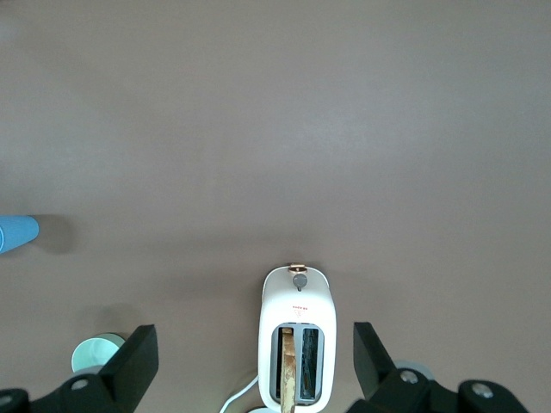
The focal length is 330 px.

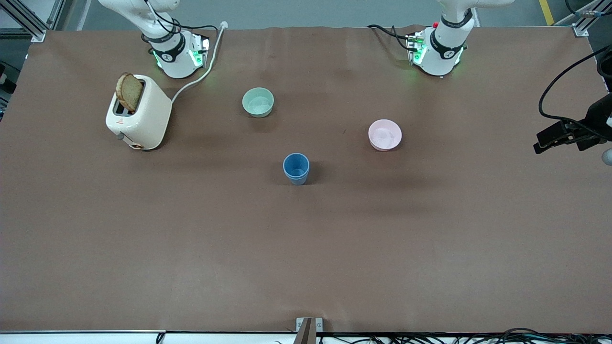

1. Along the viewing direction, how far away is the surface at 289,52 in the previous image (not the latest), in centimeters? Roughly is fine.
66 cm
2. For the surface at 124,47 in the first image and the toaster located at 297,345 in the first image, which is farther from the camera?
the surface at 124,47 in the first image
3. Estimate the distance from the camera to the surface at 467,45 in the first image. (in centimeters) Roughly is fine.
64 cm
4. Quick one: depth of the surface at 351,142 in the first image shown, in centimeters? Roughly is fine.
67 cm
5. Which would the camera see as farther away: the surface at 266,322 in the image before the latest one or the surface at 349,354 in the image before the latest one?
the surface at 349,354 in the image before the latest one
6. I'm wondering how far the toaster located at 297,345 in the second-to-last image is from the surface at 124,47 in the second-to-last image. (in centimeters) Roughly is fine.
67 cm
